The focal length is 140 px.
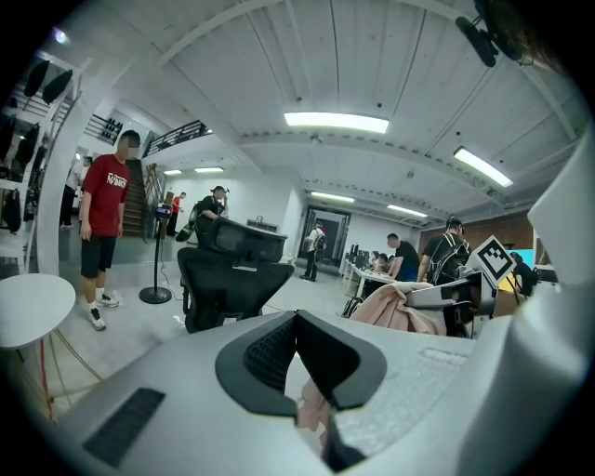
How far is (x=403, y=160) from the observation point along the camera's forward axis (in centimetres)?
185.0

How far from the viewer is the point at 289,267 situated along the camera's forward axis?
0.682 meters

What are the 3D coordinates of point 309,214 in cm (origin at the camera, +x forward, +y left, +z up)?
(510.1, -39.7, 87.0)

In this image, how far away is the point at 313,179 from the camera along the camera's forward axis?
398.4 cm

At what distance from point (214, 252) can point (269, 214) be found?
3.176m

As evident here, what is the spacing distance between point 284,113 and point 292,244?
374.1 centimetres

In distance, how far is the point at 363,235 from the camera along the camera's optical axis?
4794mm

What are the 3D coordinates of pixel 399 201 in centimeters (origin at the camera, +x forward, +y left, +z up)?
(363.8, -304.9, 110.8)

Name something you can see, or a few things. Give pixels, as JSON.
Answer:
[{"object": "garment", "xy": [401, 307]}]

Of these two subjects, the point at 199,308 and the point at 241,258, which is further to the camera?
the point at 199,308

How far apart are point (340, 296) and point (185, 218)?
17.198 feet

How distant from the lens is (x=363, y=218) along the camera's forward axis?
4.804 m

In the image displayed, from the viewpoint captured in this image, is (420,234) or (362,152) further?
(420,234)

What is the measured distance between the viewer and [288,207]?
3.624m

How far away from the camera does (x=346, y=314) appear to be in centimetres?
207.8

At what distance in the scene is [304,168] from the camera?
11.344 feet

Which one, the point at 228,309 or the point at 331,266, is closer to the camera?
the point at 228,309

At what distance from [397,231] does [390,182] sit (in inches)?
97.05
